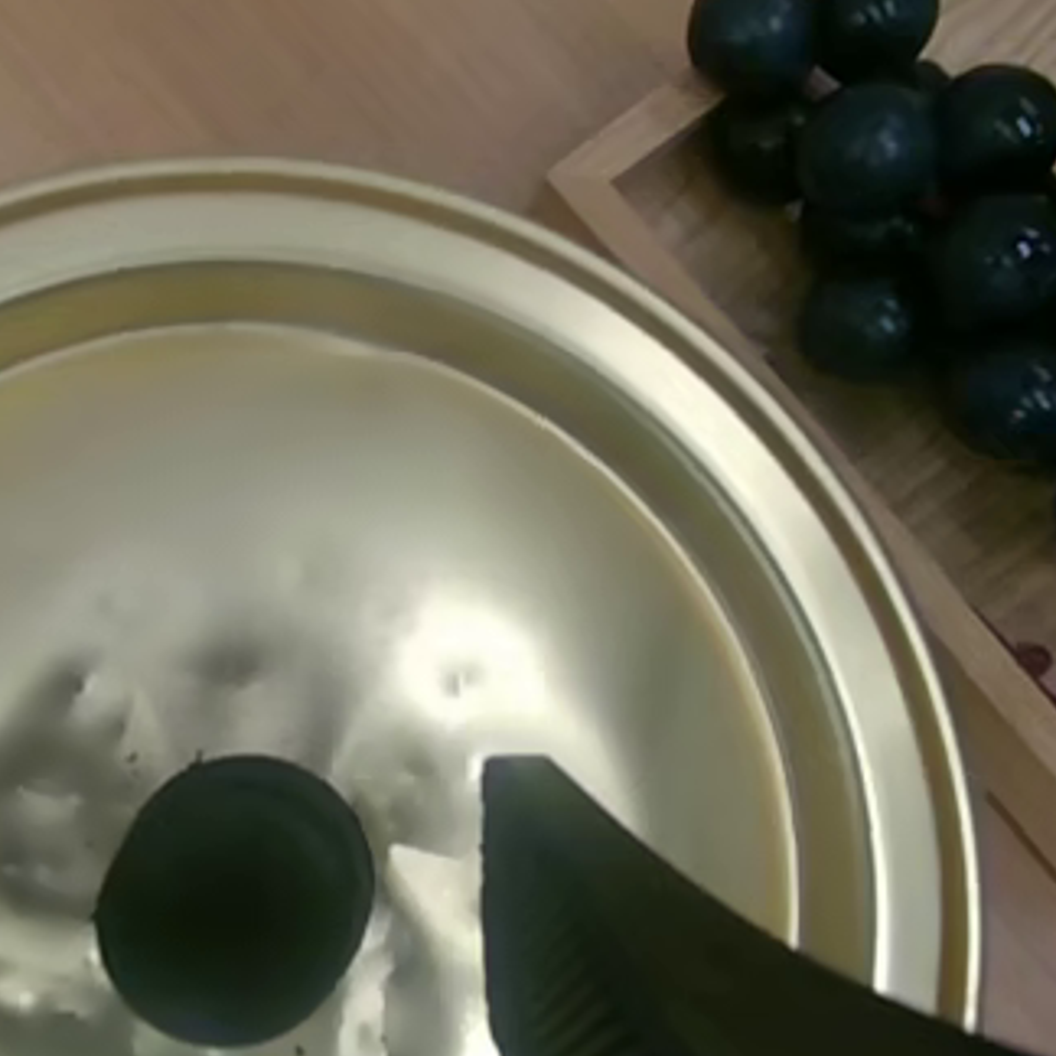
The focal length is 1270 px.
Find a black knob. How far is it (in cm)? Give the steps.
Location: (239, 904)
Opposite edges: (122, 845), (353, 960)
Size in the image = sqrt((353 - 122)^2 + (960 - 845)^2) = 258 px
Real size: about 2.5 cm
Distance from the camera = focal length * real size / size in the image = 1270 * 2.5 / 258 = 12.3 cm
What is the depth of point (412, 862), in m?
0.143
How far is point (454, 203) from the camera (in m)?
0.155
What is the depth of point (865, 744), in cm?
15.1
